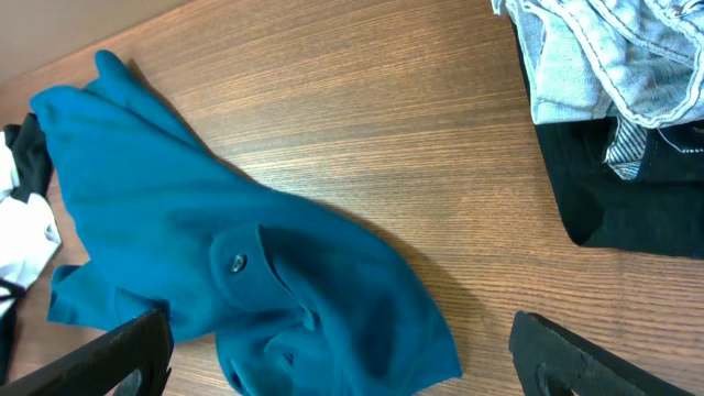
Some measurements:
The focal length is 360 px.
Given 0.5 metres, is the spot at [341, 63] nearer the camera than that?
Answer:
Yes
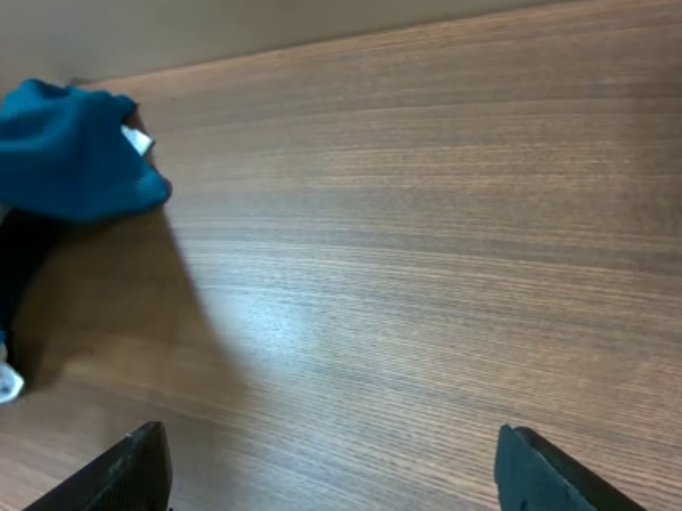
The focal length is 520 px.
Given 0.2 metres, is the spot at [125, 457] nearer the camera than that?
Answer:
Yes
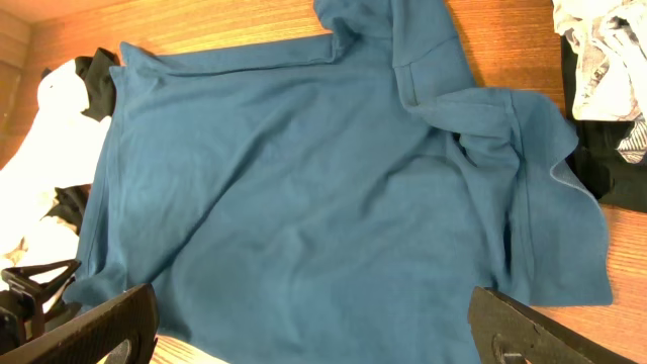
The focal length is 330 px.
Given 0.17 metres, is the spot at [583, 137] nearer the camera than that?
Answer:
No
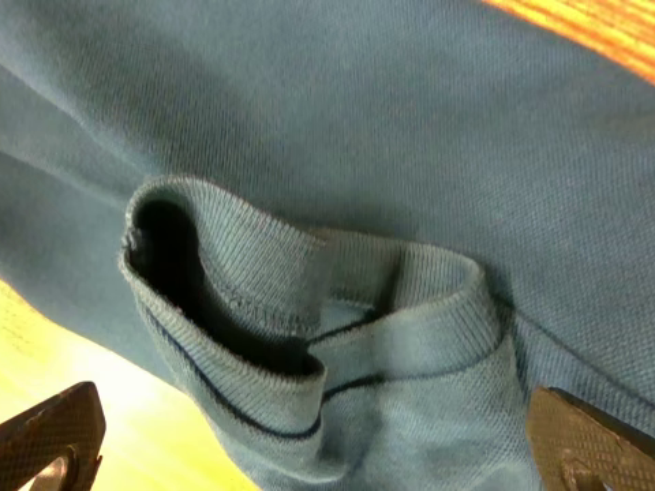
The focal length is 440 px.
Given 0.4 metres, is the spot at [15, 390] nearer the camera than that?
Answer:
Yes
